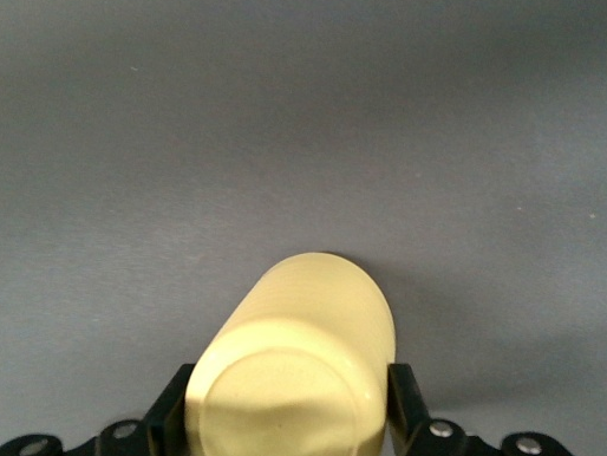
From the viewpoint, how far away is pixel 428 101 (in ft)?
0.646

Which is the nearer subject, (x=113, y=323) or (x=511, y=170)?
(x=511, y=170)

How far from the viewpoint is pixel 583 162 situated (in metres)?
0.187

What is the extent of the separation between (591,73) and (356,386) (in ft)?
0.538

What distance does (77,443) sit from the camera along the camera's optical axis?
0.735 feet

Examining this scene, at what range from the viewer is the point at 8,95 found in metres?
0.228

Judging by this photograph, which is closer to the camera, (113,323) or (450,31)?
(450,31)

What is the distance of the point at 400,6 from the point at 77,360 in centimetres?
22.4

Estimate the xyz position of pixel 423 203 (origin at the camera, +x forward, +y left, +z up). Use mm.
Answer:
(197, -52, 11)

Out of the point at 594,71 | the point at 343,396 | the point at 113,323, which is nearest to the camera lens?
the point at 343,396

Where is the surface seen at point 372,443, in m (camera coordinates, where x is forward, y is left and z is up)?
(0.124, -0.019, -0.059)

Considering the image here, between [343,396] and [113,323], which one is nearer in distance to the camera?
[343,396]

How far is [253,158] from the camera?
0.686ft

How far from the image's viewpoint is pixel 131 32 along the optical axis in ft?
0.715

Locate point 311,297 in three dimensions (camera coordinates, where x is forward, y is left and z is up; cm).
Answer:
(15.0, -0.3, -2.3)

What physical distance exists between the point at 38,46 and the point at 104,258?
0.357ft

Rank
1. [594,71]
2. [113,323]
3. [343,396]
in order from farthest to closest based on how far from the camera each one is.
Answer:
[113,323] → [594,71] → [343,396]

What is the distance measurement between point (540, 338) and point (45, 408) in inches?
9.23

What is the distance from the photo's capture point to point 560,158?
18.8 cm

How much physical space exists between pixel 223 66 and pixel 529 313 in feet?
0.571

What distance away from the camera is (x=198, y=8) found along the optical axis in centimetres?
21.3

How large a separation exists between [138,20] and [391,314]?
0.180m

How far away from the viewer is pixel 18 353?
0.750 feet
